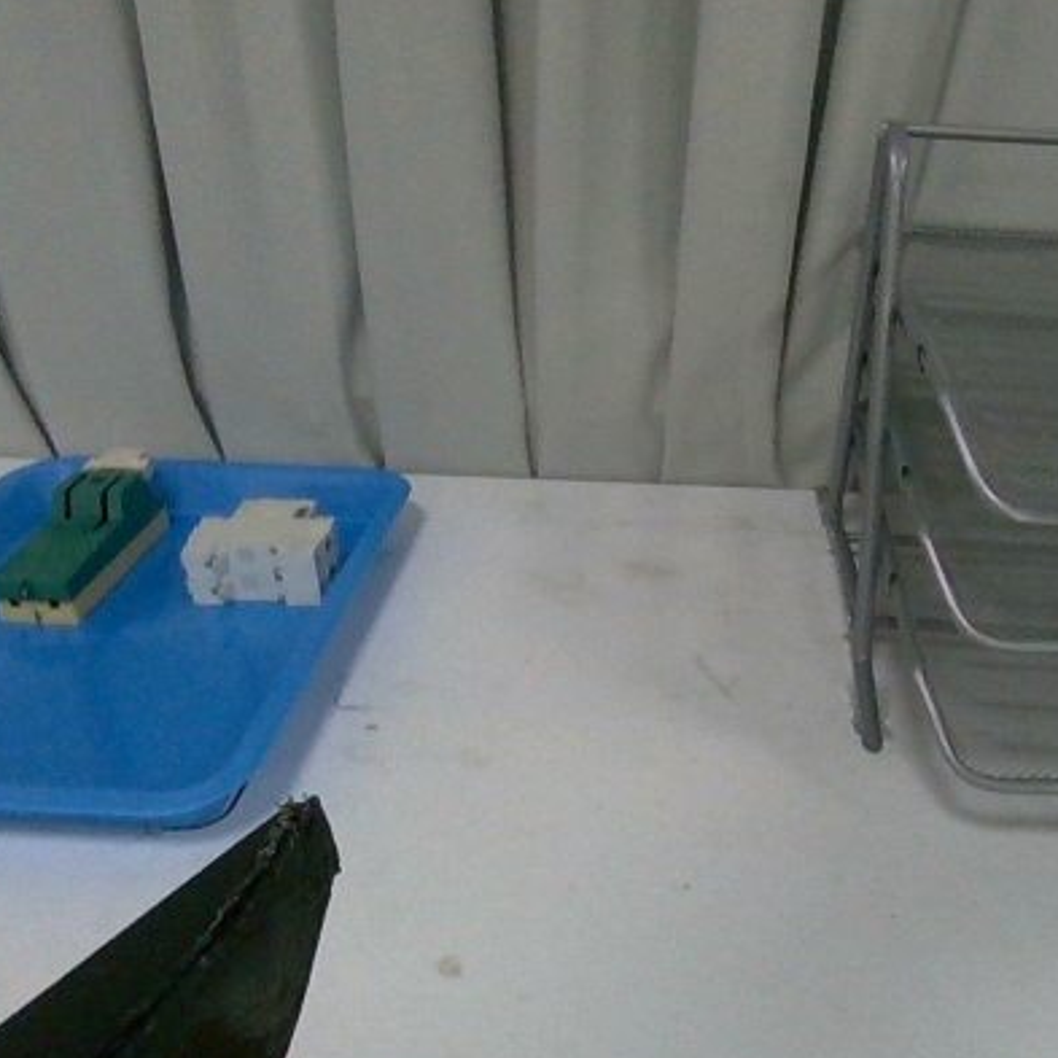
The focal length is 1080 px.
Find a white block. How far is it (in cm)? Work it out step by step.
Pixel: (259, 553)
Opposite edges: (181, 553), (340, 553)
Apparent span = 340 − 181 = 159 px
True span ≈ 8.7 cm
Distance from the camera = focal length × true span ÷ apparent span = 1080 × 8.7 ÷ 159 = 59.1 cm
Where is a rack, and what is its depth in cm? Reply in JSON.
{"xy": [881, 413], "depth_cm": 49.5}
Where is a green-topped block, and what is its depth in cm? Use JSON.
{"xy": [74, 542], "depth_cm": 62.0}
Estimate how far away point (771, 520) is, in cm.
71.7
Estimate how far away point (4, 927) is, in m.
0.415
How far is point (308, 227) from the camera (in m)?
0.643
